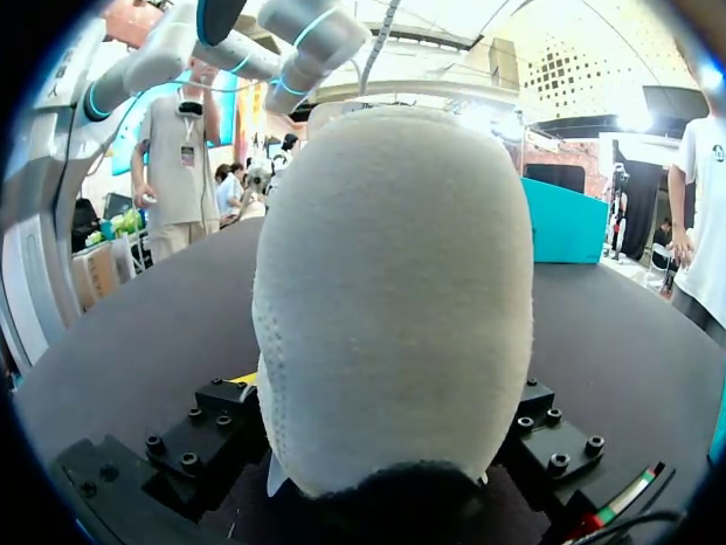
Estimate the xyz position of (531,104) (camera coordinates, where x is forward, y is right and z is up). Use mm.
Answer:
(3974, 4103, 4267)

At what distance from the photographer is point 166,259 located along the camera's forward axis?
39.3cm

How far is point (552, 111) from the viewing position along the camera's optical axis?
12.185ft

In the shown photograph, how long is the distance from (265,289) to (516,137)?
22.520 feet

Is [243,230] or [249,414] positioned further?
[243,230]

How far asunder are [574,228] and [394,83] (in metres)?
6.37

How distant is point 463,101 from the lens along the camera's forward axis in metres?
4.65

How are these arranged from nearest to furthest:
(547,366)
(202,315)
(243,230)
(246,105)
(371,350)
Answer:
(371,350), (547,366), (202,315), (243,230), (246,105)

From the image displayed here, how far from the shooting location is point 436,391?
44 mm

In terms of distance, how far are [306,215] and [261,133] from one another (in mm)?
5580

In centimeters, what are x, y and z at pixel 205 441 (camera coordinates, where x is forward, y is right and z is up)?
(4.6, -4.5, -4.7)

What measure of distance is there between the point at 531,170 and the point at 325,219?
663.7cm

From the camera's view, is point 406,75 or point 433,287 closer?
point 433,287

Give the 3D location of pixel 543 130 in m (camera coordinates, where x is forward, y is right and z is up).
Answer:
(4.151, 4.421, 3.631)

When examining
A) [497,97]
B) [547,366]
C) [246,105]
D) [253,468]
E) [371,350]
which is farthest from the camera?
[497,97]

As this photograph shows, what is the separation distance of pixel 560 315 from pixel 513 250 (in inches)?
9.12

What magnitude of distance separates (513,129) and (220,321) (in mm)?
6883

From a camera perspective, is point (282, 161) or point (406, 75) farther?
point (406, 75)

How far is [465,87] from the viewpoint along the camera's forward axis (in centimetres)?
442.6

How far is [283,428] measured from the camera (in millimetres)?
49

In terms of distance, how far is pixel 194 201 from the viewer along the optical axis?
835 millimetres

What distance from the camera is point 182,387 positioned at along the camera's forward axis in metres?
0.12

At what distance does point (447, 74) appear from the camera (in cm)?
433.7
